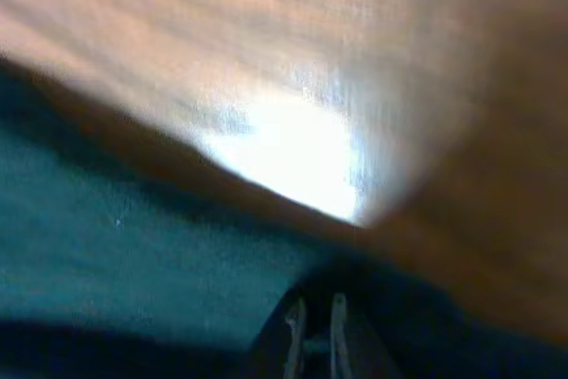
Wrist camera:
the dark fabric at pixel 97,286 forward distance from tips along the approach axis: 2 cm
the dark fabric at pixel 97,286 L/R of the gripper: left
